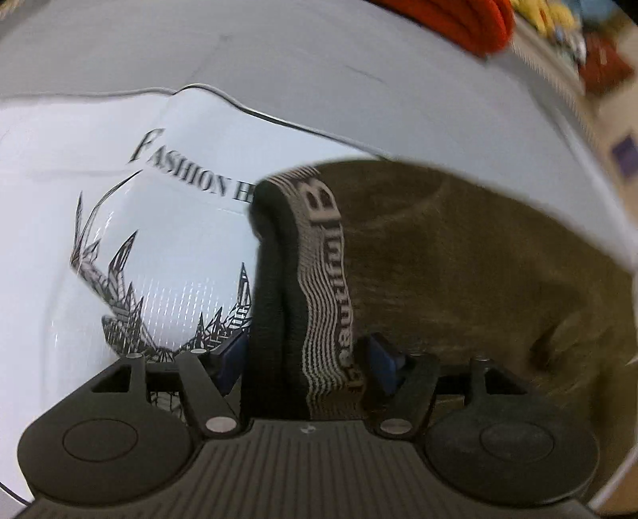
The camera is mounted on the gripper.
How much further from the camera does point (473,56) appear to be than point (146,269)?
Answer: around 32.3 centimeters
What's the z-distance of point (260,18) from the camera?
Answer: around 29.6 centimeters
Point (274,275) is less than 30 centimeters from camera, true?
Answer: yes
